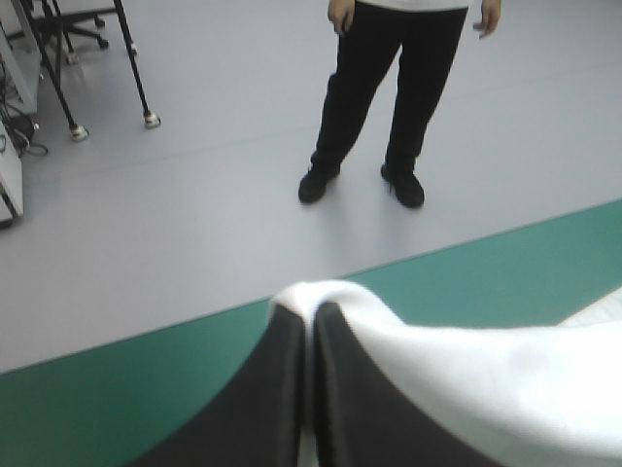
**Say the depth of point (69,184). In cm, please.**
225.2

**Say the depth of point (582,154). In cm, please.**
224.2

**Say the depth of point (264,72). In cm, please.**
303.2

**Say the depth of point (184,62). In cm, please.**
315.4

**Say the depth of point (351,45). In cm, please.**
143.7

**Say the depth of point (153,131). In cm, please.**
256.8

